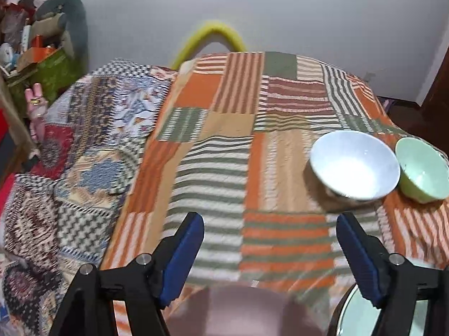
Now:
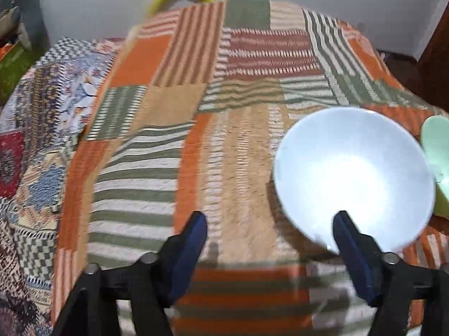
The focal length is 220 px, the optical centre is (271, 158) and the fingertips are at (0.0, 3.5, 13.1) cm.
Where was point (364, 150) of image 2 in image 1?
[360, 155]
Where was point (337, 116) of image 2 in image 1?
[344, 135]
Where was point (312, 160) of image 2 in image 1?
[330, 159]
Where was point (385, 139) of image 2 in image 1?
[371, 148]
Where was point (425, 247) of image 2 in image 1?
[402, 215]
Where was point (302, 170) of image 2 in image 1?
[325, 164]
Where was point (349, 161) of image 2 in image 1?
[352, 161]
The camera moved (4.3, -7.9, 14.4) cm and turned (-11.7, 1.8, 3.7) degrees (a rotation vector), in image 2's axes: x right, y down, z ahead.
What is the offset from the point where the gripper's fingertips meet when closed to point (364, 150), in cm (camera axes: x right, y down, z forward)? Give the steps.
Same point in image 1: (360, 155)
Lens distortion: small
Without the rotation = (360, 155) rotated by (11.7, -1.8, -3.7) degrees = (352, 104)
Parallax in y = 104 − 150 = -46 px
Pixels from centre = 104 − 158 = -54 px
Depth = (focal length × move down − pixels from centre × move ahead) / parallax = (220 × (-7.9) − (-54) × 14.4) / (-46) = (-1738 − (-777.6)) / (-46) = -960.4 / (-46) = 20.9 cm
Right of the camera ≈ 9.4 cm
Down from the camera ≈ -0.8 cm
Offset = (right, down, depth) − fingertips = (9.4, -0.8, 20.9) − (0.0, 3.5, 13.1) = (9.4, -4.3, 7.8) cm
Between the fingers? no
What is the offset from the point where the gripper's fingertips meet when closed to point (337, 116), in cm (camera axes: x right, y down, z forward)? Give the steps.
Same point in image 1: (344, 135)
Lens distortion: small
Without the rotation = (344, 135) rotated by (11.7, -1.8, -3.7) degrees = (336, 84)
Parallax in y = 84 − 116 = -32 px
Pixels from centre = 84 − 158 = -74 px
Depth = (focal length × move down − pixels from centre × move ahead) / parallax = (220 × (-7.9) − (-74) × 14.4) / (-32) = (-1738 − (-1065.6)) / (-32) = -672.4 / (-32) = 21.0 cm
Right of the camera ≈ 6.5 cm
Down from the camera ≈ -4.1 cm
Offset = (right, down, depth) − fingertips = (6.5, -4.1, 21.0) − (0.0, 3.5, 13.1) = (6.5, -7.6, 7.9) cm
Between the fingers? no
